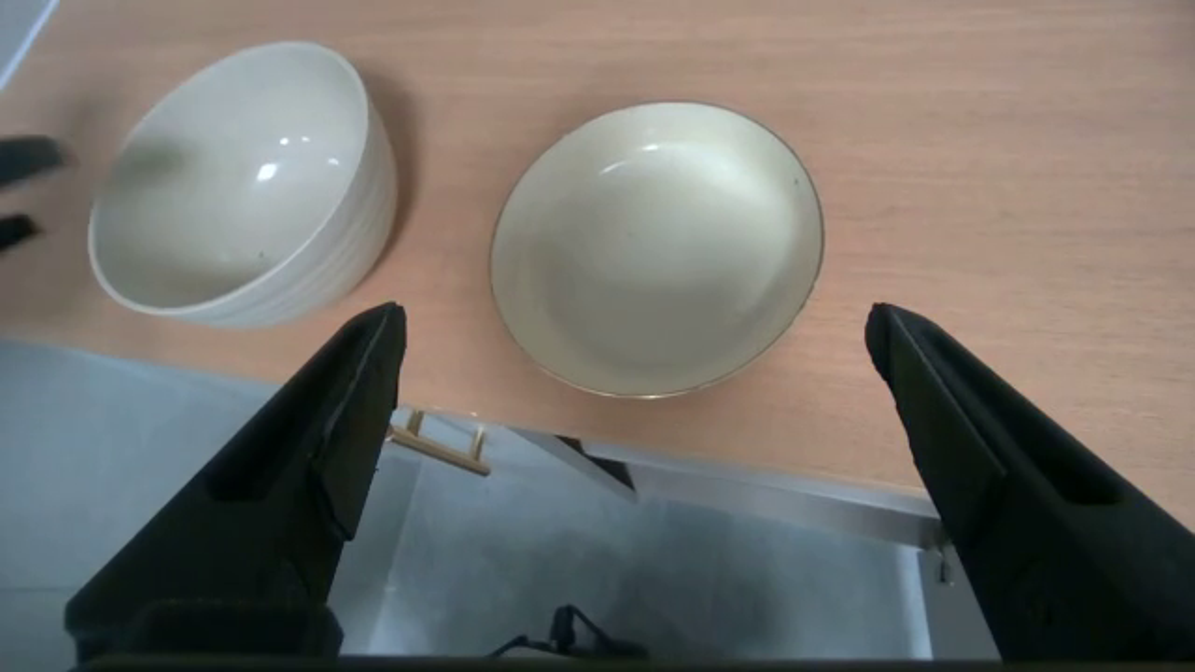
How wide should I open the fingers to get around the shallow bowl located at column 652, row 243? 161 millimeters
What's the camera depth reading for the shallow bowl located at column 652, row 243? 308 millimeters
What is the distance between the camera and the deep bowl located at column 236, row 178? 361 millimeters
